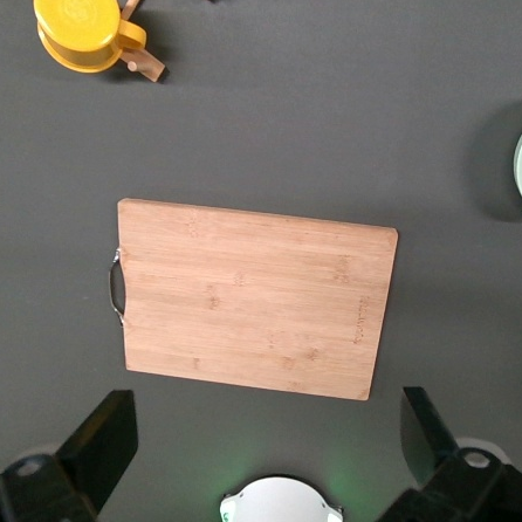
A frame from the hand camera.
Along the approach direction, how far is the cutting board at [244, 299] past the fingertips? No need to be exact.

40 cm

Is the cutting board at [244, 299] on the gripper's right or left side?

left

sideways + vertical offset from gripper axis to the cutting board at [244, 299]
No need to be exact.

left: 6 cm / down: 4 cm

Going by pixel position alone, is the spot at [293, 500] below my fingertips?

yes

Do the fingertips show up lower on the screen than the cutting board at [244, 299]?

yes

